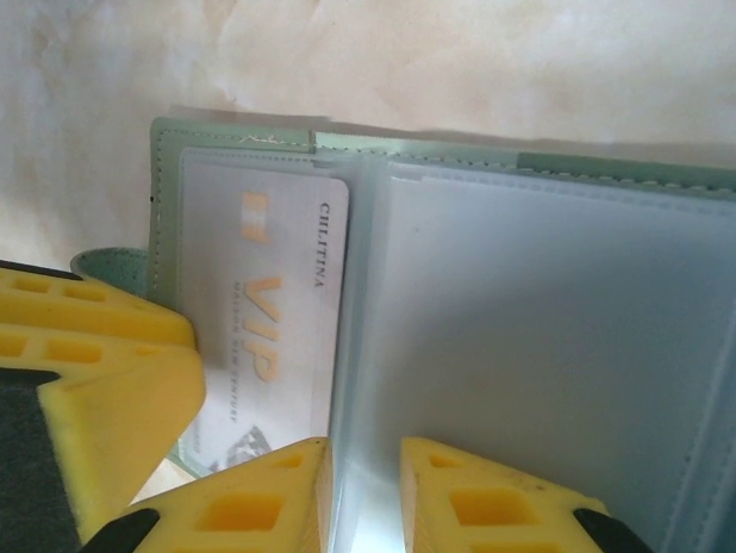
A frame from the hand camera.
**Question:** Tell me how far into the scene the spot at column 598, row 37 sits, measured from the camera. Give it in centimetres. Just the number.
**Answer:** 7.3

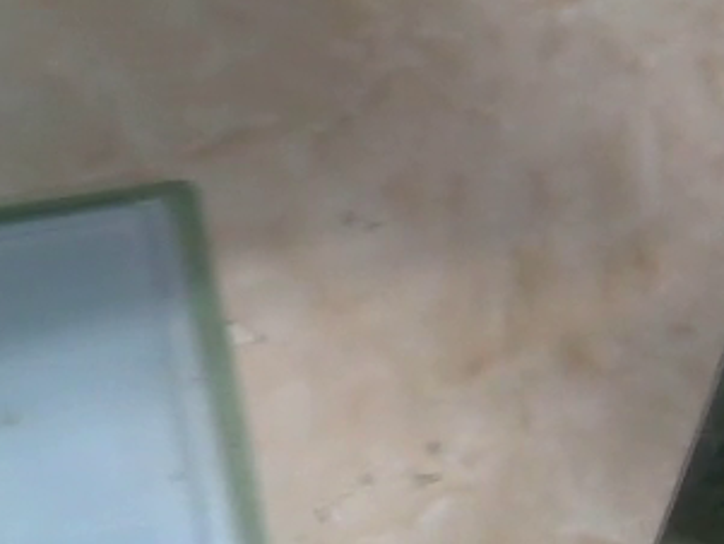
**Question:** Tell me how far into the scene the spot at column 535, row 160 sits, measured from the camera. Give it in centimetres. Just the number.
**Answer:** 33.4

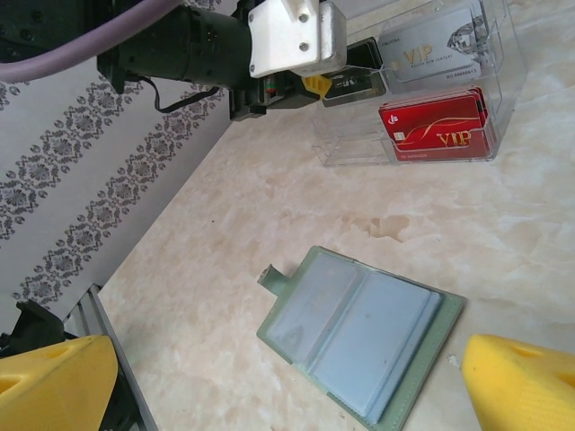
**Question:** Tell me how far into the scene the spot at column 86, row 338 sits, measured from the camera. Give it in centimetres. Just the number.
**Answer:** 8.6

